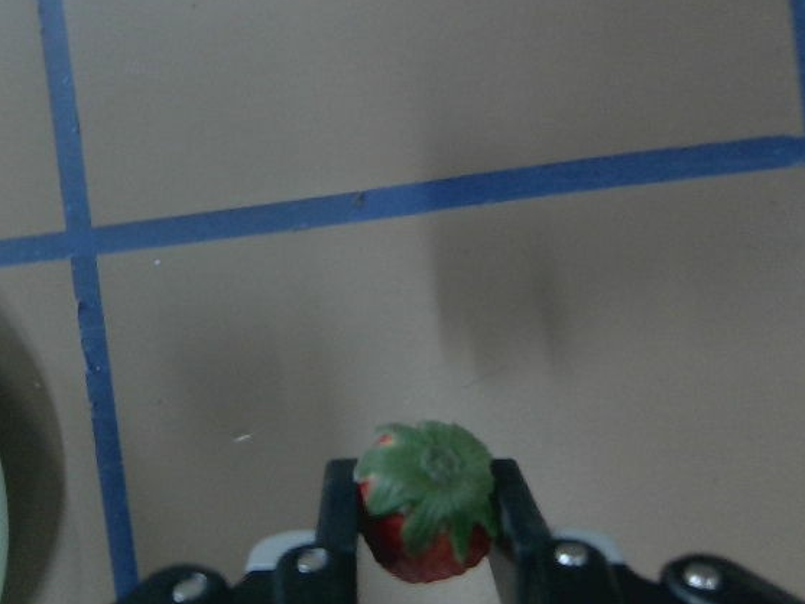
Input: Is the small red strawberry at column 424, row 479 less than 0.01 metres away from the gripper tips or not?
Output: No.
